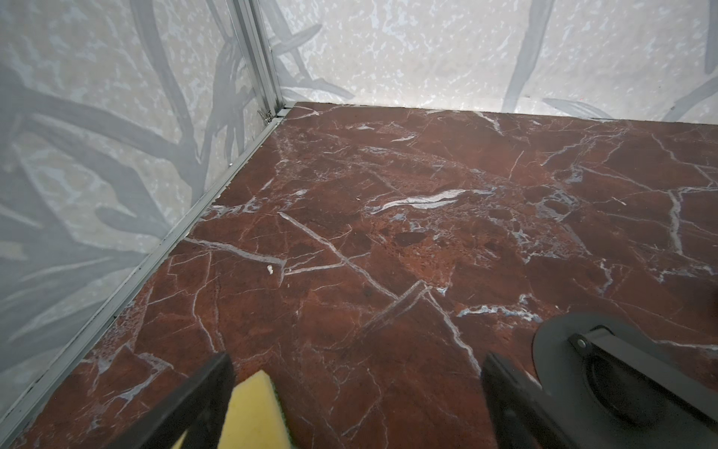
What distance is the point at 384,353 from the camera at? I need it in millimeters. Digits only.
164
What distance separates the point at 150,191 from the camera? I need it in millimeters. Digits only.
285
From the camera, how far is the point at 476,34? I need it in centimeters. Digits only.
33.6
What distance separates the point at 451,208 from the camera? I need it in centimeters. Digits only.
24.3
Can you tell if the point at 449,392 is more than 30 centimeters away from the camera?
no
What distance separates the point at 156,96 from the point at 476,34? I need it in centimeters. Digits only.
39.9
